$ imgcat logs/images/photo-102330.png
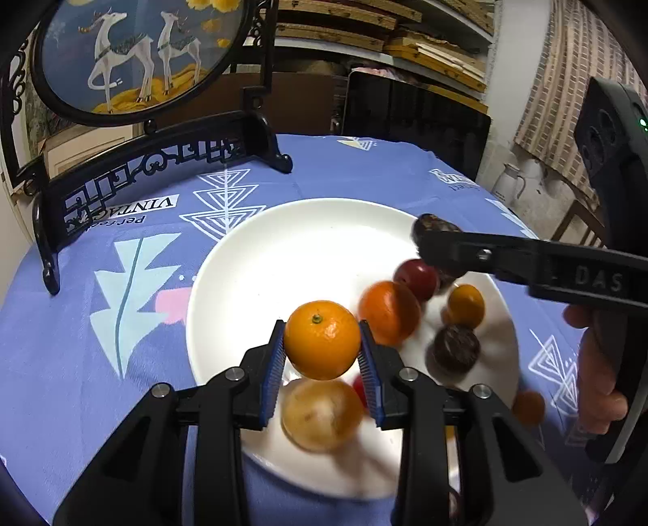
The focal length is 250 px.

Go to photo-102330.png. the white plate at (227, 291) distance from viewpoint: 17cm
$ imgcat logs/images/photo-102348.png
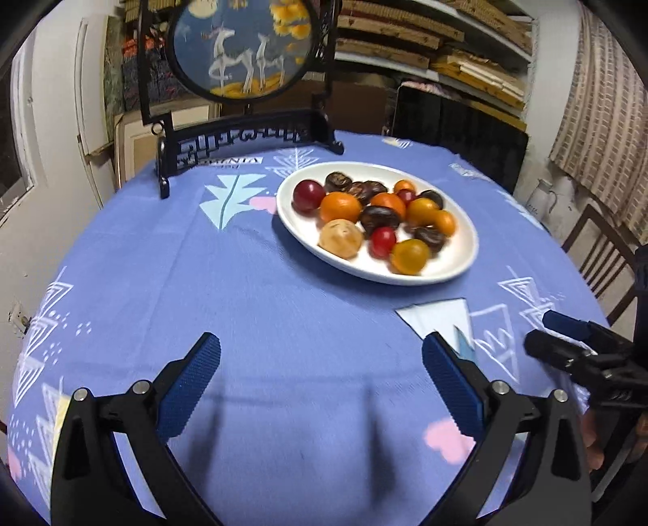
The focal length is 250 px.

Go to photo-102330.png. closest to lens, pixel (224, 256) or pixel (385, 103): pixel (224, 256)
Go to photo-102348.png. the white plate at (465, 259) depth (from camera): 24cm
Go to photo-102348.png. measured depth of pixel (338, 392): 16cm
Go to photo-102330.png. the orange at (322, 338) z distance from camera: 10cm
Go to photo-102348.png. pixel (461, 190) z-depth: 44cm
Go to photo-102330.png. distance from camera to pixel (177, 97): 22cm
